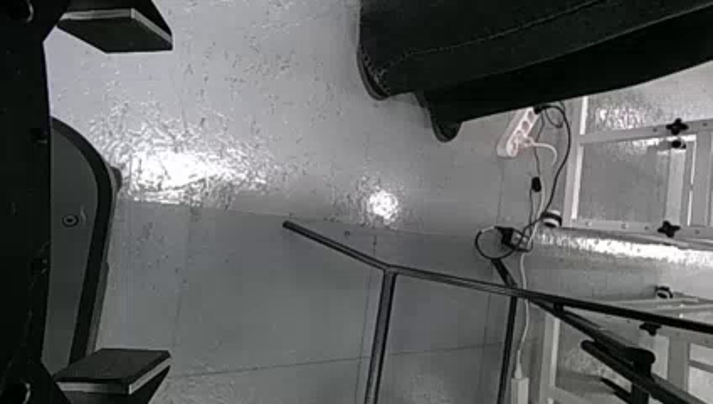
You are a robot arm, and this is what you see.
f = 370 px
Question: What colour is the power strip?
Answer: White, with a slight pink tint

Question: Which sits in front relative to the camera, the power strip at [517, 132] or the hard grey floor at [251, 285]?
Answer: I'd say the hard grey floor.

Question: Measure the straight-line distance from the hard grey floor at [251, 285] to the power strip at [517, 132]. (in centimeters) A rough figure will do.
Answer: Straight line: 82 cm.

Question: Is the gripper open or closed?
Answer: The gripper is open, with its two fingers wide apart.

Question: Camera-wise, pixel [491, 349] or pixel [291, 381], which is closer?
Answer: That's pixel [291, 381].

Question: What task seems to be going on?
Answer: No clear task; nothing is being held

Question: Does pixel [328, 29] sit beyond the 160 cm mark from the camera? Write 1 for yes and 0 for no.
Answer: 0

